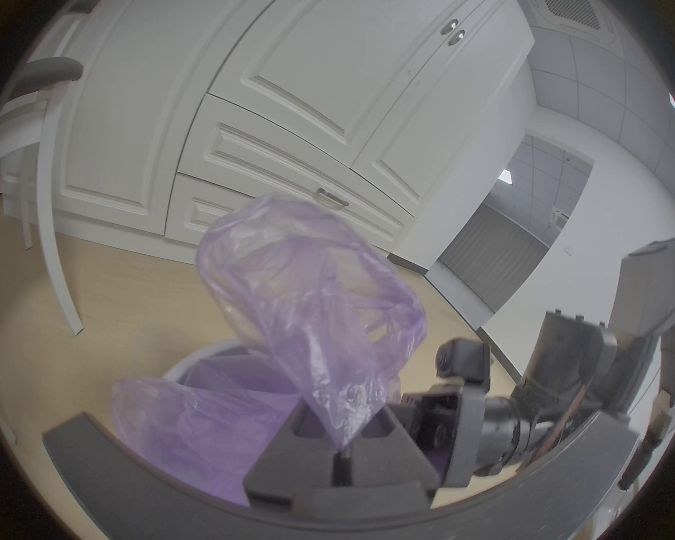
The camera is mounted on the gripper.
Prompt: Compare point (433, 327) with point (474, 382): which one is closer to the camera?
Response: Point (474, 382).

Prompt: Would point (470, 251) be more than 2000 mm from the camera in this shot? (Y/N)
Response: Y.

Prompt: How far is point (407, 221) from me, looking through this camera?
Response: 717 mm.

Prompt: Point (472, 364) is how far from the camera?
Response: 102 mm.

